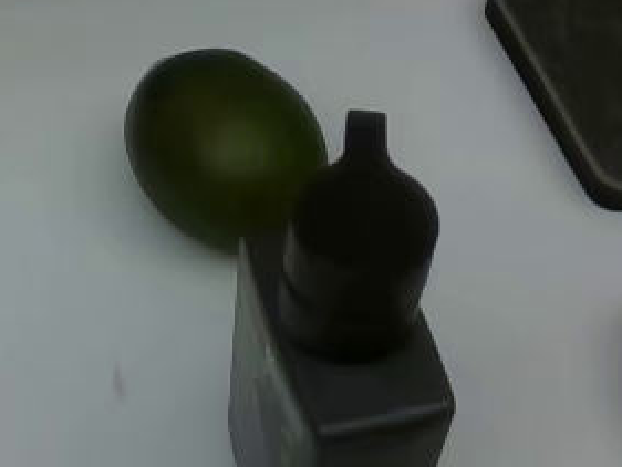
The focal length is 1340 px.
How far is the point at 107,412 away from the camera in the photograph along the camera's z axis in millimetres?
423

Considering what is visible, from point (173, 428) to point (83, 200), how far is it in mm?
97

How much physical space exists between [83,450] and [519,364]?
144 millimetres

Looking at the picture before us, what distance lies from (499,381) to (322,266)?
6.42 inches

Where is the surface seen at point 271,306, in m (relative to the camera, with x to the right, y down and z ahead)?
(-0.010, 0.018, 0.327)

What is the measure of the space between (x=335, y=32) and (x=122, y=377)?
0.577 ft

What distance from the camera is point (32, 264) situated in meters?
0.45

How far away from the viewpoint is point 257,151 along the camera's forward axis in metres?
0.43

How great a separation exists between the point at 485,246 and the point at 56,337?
15.2 centimetres

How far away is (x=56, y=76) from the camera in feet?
1.66

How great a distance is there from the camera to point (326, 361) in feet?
1.04

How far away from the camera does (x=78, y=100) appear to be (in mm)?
500

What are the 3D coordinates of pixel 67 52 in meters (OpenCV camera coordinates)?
(-0.094, -0.070, 0.514)

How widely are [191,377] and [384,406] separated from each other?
13.4 cm

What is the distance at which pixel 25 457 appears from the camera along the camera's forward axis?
0.41 meters

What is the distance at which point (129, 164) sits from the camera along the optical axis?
45.6 cm

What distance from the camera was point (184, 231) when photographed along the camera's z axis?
0.45 m

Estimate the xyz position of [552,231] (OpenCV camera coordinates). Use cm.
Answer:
(8.4, -0.1, 48.2)
